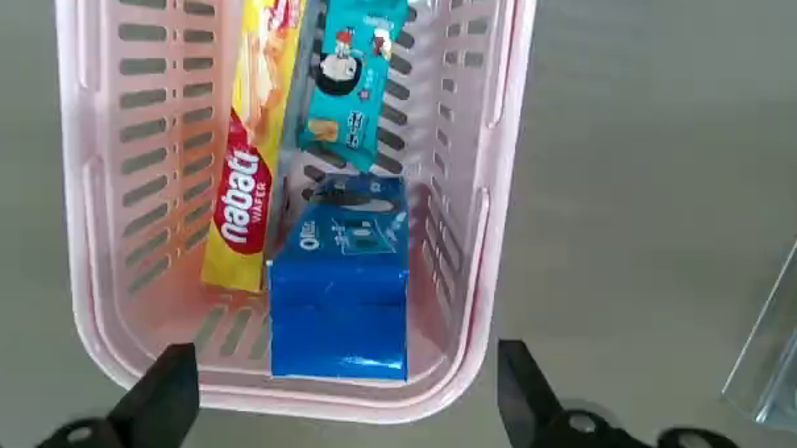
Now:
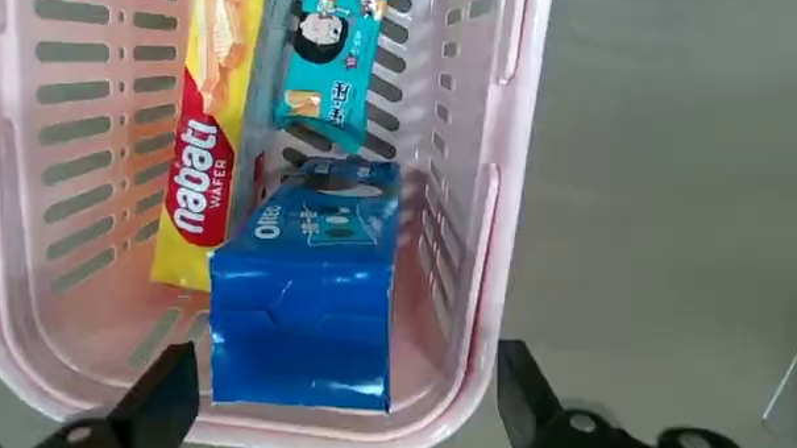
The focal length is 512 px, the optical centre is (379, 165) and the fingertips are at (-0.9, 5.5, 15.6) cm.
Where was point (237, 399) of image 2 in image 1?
[289, 374]
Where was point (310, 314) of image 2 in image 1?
[345, 307]
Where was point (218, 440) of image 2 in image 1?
[271, 409]
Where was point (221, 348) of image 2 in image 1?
[278, 335]
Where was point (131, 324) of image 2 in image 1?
[187, 318]
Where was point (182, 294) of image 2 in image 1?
[225, 293]
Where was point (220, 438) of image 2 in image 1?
[273, 407]
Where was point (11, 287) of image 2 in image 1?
[102, 291]
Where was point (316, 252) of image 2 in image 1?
[349, 260]
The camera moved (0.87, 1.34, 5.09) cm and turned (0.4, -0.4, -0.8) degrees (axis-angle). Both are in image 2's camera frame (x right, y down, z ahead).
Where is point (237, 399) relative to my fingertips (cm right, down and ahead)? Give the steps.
Match in image 1: (289, 374)
Lens distortion: small
Without the rotation = (289, 374) rotated by (-0.4, 0.4, 0.8) degrees = (289, 377)
Disparity in x = 289 - 237 = 52 px
Pixels from centre = 289 - 379 = -90 px
Depth = (focal length * move right - pixels from centre * move ahead) / disparity = (512 * 0.87 - (-90) * 5.09) / 52 = (445.44 - (-458.1)) / 52 = 903.54 / 52 = 17.4 cm
Right of the camera = (x - centre x) * depth / focal length = (237 - 379) * 17.4 / 512 = -4.8 cm
Down from the camera = (y - centre y) * depth / focal length = (399 - 165) * 17.4 / 512 = 8.0 cm
From the fingertips = (right, down, depth) - fingertips = (-4.8, 8.0, 17.4) - (-0.9, 5.5, 15.6) = (-3.9, 2.5, 1.8) cm
Between the fingers? no
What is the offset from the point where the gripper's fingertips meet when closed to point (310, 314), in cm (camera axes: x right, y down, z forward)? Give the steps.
Match in image 1: (345, 307)
Lens distortion: small
Without the rotation = (345, 307) rotated by (-0.4, 0.4, 0.8) degrees = (347, 310)
Disparity in x = 347 - 310 = 37 px
Pixels from centre = 347 - 379 = -32 px
Depth = (focal length * move right - pixels from centre * move ahead) / disparity = (512 * 0.87 - (-32) * 5.09) / 37 = (445.44 - (-162.88)) / 37 = 608.32 / 37 = 16.4 cm
Right of the camera = (x - centre x) * depth / focal length = (310 - 379) * 16.4 / 512 = -2.2 cm
Down from the camera = (y - centre y) * depth / focal length = (314 - 165) * 16.4 / 512 = 4.8 cm
From the fingertips = (right, down, depth) - fingertips = (-2.2, 4.8, 16.4) - (-0.9, 5.5, 15.6) = (-1.3, -0.7, 0.8) cm
Between the fingers? maybe
